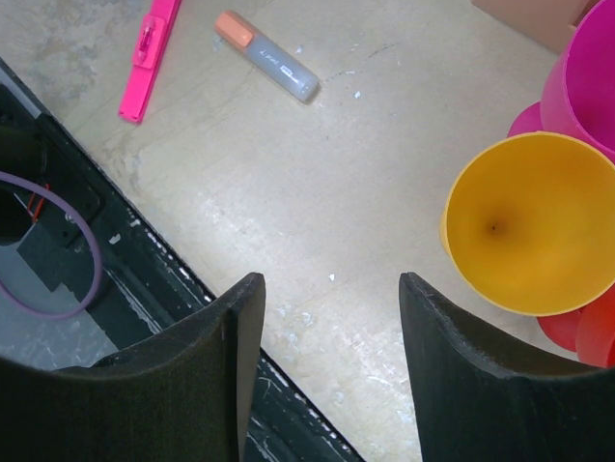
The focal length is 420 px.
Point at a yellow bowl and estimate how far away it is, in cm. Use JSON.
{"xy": [540, 224], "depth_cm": 26.4}
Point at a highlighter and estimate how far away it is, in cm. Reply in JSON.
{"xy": [238, 32], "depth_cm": 38.3}
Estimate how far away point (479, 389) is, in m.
0.066
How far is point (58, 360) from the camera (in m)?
0.441
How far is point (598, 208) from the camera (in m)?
0.209
